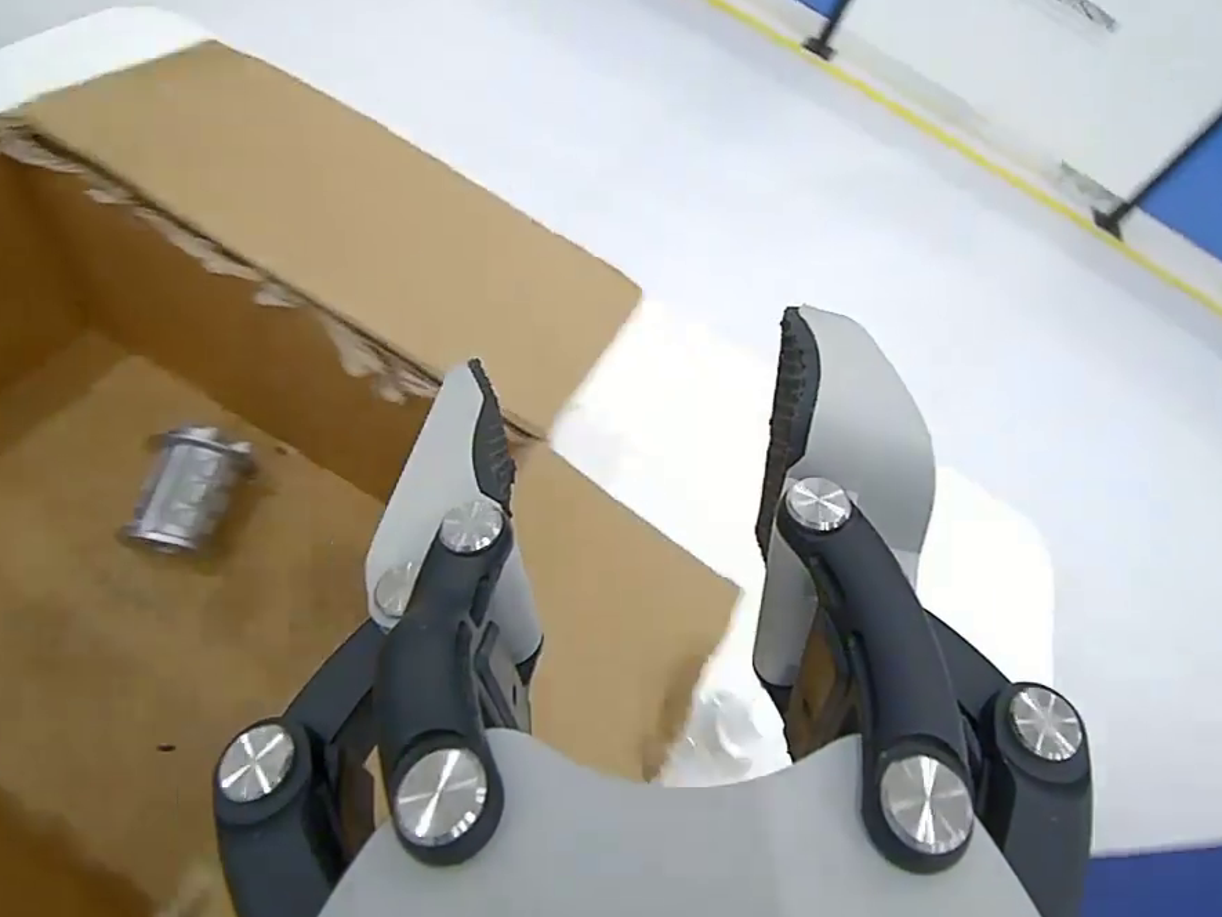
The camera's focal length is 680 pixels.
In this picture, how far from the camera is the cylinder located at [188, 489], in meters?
0.353 m.

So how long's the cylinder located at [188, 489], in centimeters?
6.6 cm.

